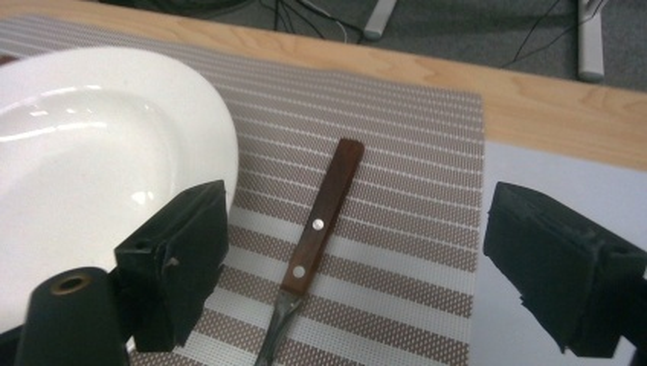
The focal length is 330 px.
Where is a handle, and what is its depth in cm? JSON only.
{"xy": [342, 168], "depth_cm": 19.6}
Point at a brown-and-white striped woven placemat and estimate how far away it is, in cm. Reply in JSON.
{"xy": [385, 314], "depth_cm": 16.0}
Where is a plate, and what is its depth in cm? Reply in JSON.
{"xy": [118, 133], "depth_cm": 21.0}
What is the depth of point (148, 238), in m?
0.064
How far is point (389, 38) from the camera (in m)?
1.260
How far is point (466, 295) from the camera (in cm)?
16.4
